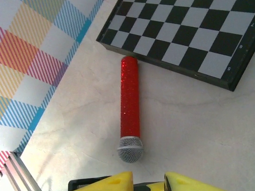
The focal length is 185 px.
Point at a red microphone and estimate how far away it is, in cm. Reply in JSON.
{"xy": [130, 106], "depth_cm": 37.4}
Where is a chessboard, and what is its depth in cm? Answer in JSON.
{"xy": [195, 32], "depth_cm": 33.7}
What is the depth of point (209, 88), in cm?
33.8
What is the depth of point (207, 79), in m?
0.318
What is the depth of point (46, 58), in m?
0.582
